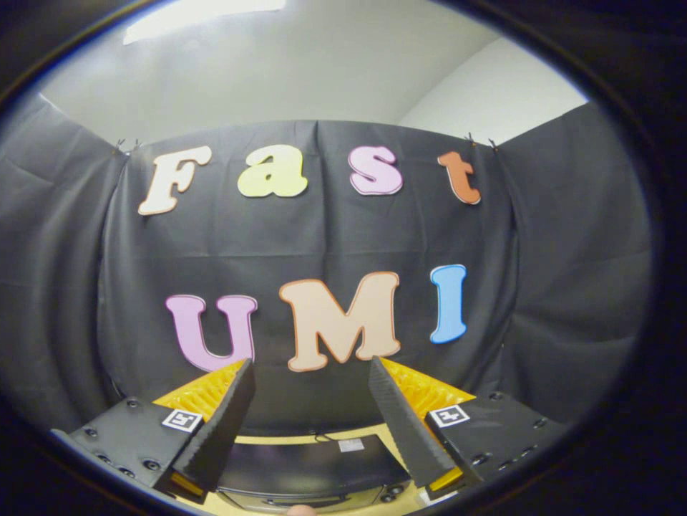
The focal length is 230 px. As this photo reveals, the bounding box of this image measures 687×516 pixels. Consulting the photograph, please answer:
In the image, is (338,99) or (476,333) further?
(338,99)

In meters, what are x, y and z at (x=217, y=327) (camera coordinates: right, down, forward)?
(-0.369, 0.238, 0.597)

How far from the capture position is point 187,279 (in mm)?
598

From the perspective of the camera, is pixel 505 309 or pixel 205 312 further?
pixel 505 309

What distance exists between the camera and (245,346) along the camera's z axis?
23.72 inches

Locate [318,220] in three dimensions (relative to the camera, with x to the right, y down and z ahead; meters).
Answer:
(-0.075, -0.130, 0.694)

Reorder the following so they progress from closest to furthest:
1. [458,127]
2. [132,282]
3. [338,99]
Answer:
1. [132,282]
2. [458,127]
3. [338,99]

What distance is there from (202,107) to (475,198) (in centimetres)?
221.1

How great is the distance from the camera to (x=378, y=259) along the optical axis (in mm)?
720

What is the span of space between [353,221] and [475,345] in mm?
725

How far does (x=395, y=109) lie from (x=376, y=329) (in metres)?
2.284

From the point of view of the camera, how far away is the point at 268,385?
599 millimetres

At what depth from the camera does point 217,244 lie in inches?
24.78

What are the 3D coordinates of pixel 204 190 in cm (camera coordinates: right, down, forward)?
(-45.1, -26.5, 64.8)

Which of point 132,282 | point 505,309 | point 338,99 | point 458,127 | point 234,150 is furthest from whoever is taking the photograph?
point 338,99

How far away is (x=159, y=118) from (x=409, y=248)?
2.438 m

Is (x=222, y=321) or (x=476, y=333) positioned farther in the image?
(x=476, y=333)

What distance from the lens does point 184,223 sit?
619mm

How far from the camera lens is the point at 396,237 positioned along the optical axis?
0.745 m

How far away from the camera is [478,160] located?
36.18 inches

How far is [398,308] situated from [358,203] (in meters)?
0.403

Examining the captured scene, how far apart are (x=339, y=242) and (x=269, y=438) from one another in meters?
0.815

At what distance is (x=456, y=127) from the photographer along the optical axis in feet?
3.917
